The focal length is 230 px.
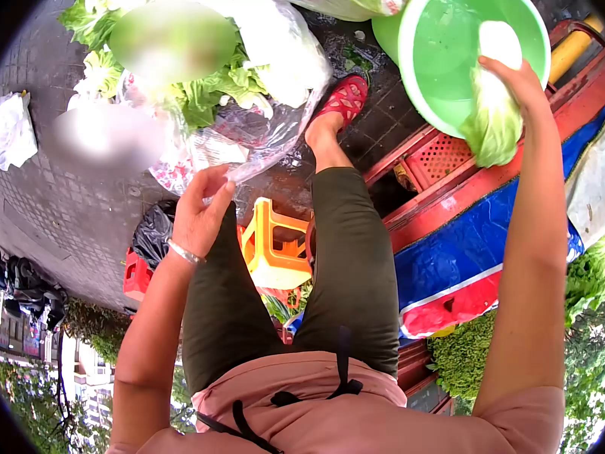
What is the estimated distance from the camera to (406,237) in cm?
58.1

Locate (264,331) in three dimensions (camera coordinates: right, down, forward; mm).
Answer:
(-72, 190, 392)

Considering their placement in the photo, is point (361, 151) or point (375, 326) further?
point (361, 151)

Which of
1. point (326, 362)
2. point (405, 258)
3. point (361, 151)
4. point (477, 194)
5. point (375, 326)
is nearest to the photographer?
point (326, 362)

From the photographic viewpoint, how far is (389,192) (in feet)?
2.762

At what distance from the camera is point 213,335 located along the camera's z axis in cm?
35.2

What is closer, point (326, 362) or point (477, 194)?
point (326, 362)

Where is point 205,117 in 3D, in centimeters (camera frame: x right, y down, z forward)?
(-25.8, -28.7, 52.2)

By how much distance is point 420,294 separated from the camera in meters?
0.493

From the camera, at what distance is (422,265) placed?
0.519 meters

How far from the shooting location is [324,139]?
0.573m

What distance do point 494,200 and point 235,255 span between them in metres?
0.578

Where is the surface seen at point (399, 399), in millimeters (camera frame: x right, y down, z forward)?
(159, 290, 284)

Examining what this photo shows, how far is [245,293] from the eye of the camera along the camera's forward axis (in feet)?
1.443

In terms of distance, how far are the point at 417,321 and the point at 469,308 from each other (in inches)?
5.48

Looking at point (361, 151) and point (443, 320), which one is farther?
point (361, 151)

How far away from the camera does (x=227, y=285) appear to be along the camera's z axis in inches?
16.71

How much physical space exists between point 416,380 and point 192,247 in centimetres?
110.5

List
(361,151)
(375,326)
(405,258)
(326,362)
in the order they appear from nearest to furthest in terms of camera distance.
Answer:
(326,362)
(375,326)
(405,258)
(361,151)

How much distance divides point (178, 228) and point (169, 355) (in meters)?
0.166

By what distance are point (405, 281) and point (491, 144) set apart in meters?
0.389

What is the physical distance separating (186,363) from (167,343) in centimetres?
15.9

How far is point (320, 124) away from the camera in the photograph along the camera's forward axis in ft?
1.917
